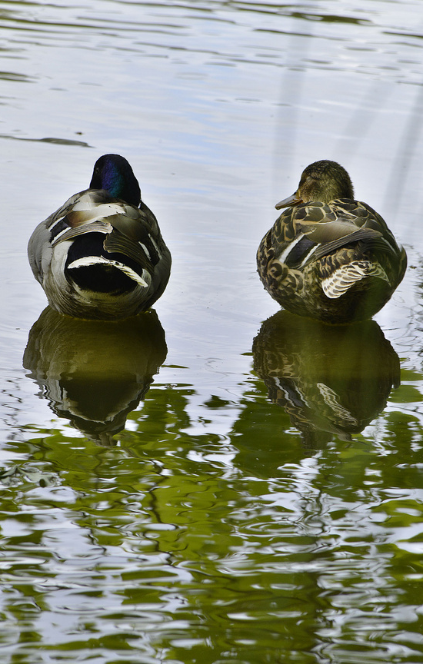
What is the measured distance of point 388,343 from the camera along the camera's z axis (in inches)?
420

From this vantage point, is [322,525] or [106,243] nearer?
[322,525]

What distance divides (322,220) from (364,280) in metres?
0.60

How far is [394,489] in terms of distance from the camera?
7.68m

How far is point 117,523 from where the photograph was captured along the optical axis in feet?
22.9

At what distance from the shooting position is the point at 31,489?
289 inches

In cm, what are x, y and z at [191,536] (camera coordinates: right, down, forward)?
(-7, 71, 690)

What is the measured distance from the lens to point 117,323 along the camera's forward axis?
437 inches

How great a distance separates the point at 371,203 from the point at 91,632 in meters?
8.28

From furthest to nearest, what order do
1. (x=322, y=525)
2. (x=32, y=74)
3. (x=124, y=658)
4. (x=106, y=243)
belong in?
1. (x=32, y=74)
2. (x=106, y=243)
3. (x=322, y=525)
4. (x=124, y=658)

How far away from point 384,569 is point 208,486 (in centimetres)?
114

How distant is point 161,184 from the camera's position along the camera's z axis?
47.2 ft

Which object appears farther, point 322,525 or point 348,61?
point 348,61

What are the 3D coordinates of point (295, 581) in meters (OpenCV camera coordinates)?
(0.27, 0.81, 6.46)

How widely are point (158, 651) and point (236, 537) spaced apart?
120 centimetres

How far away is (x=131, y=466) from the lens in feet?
25.7

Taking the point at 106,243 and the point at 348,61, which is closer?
the point at 106,243

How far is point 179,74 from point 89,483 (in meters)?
11.7

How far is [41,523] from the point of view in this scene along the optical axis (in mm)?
6920

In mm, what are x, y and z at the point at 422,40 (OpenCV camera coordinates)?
(2306, -3188, 21695)

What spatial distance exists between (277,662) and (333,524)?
1.47 m

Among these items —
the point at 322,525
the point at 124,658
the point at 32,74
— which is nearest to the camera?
the point at 124,658

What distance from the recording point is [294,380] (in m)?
9.84
